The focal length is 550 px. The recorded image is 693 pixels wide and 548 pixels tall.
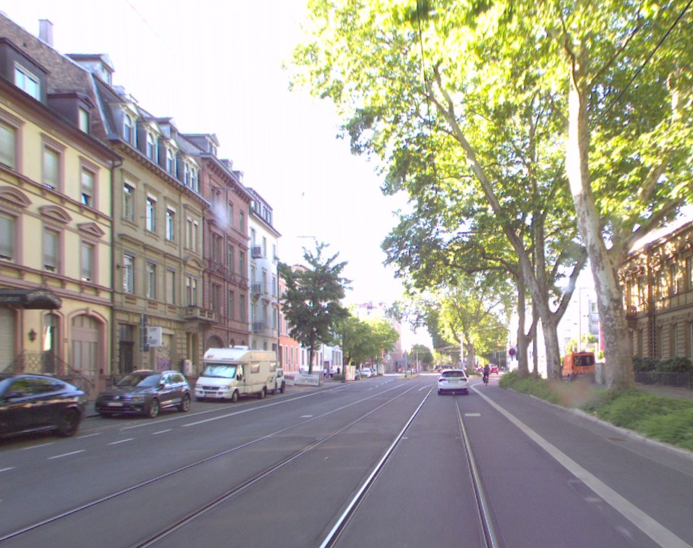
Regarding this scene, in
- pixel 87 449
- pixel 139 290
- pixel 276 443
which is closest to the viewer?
pixel 276 443

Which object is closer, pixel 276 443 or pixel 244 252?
pixel 276 443

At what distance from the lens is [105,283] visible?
99.2ft

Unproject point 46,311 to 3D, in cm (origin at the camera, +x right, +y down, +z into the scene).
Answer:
(-1227, 177, 2590)

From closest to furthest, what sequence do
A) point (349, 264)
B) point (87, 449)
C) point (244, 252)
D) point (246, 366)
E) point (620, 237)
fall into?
point (87, 449), point (620, 237), point (246, 366), point (244, 252), point (349, 264)

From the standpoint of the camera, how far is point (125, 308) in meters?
31.2

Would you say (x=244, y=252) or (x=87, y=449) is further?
(x=244, y=252)

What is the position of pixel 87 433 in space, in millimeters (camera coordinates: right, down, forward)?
(-7132, 4538, 16643)

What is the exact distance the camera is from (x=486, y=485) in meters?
6.55

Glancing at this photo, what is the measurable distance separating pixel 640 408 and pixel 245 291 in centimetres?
4119

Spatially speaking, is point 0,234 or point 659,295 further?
point 659,295

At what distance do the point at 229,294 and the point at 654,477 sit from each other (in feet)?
139

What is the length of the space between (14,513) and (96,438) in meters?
8.82

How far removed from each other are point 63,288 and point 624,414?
79.0 ft

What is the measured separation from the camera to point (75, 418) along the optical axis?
16.3 m

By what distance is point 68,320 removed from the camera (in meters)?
27.2

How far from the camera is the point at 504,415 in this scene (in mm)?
16087

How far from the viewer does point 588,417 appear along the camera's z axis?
14420 mm

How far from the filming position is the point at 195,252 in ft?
132

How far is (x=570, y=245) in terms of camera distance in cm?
2796

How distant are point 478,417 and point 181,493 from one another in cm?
1097

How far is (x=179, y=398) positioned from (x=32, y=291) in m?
6.46

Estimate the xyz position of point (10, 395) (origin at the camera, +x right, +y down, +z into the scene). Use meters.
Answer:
(-7.59, 2.88, 14.04)
